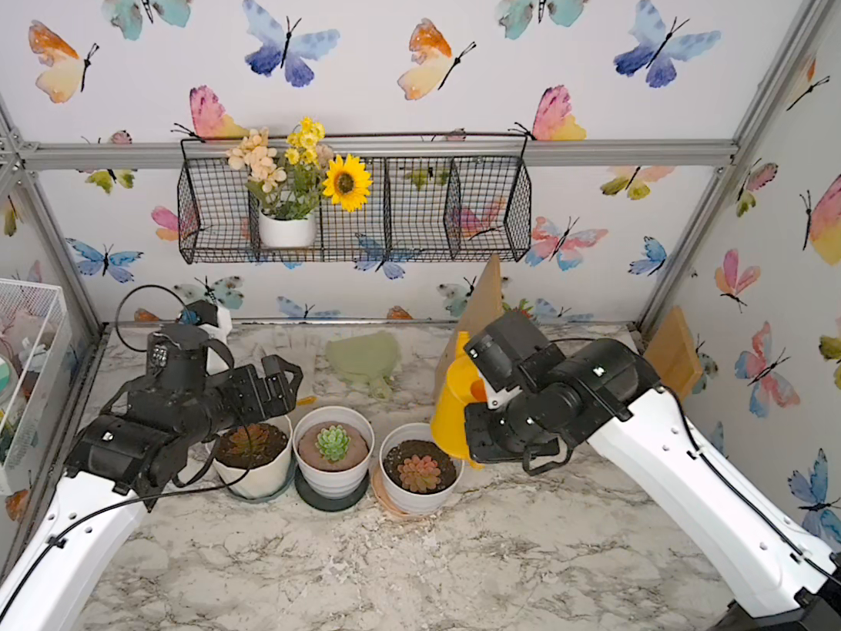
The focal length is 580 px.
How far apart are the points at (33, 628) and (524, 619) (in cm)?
68.2
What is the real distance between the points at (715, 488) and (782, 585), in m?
0.076
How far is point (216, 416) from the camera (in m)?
0.606
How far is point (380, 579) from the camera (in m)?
0.892
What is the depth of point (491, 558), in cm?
91.6
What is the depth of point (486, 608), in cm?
86.5
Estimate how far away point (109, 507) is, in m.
0.461
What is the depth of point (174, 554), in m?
0.922
